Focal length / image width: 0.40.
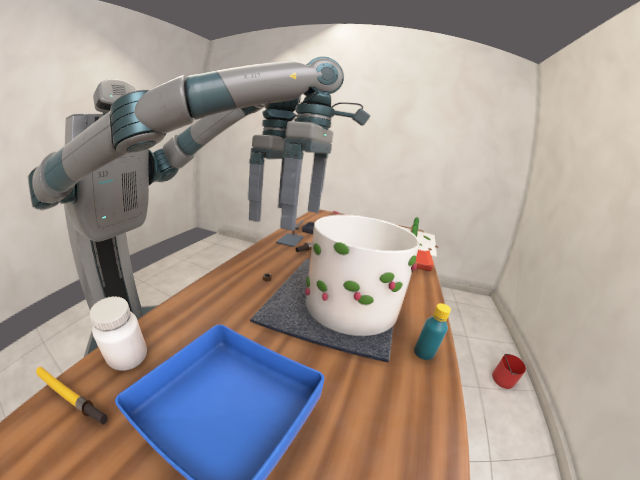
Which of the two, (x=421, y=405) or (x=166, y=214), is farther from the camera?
(x=166, y=214)

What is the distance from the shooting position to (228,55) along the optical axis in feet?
7.19

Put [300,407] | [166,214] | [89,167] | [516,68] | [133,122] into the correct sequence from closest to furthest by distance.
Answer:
1. [300,407]
2. [133,122]
3. [89,167]
4. [516,68]
5. [166,214]

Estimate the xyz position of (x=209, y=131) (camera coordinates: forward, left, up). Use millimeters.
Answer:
(751, 376, 370)

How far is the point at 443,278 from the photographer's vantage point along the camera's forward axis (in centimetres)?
227.5

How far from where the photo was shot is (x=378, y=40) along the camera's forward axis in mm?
1765

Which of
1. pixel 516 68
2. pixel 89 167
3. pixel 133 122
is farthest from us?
pixel 516 68

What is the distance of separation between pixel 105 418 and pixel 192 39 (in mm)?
3229

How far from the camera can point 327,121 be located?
0.40 meters

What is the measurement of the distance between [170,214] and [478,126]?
10.684 ft

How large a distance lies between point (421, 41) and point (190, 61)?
2397 mm

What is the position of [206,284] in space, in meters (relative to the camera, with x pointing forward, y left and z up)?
(0.575, 0.280, -0.110)

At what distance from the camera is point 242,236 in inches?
109.31

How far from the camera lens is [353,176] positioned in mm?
2253

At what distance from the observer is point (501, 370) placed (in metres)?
1.09

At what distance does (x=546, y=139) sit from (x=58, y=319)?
3.99 meters

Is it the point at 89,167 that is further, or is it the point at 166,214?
the point at 166,214

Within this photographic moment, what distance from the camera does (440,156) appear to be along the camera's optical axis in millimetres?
1959

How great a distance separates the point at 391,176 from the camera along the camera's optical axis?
2.15m

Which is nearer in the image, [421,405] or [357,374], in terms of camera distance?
[421,405]

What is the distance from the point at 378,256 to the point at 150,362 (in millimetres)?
427

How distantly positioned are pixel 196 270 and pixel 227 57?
2.33m

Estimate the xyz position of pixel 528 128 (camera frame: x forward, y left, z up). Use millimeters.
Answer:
(1589, -1899, 1015)
